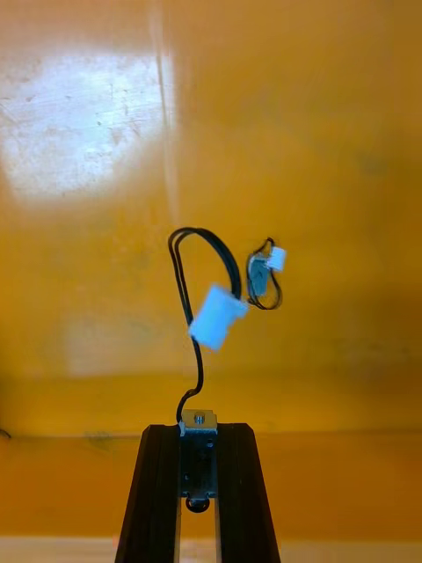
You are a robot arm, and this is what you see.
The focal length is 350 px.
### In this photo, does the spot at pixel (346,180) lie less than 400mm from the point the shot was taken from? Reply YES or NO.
YES

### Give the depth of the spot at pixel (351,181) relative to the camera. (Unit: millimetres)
171mm

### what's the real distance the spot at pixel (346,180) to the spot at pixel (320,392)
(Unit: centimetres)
12.9cm

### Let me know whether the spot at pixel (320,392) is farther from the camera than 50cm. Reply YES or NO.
NO

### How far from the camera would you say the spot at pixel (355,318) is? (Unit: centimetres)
19.6cm

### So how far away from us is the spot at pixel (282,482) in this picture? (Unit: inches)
7.8in

